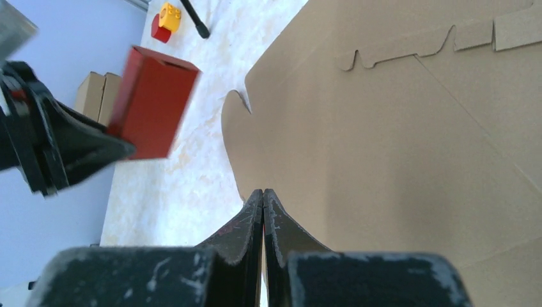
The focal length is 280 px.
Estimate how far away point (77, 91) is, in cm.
69.9
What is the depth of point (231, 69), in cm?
43.3
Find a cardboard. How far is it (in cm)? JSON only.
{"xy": [388, 133], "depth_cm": 23.6}
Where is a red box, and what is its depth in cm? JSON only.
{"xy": [158, 76], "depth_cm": 29.1}
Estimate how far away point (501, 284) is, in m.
0.17
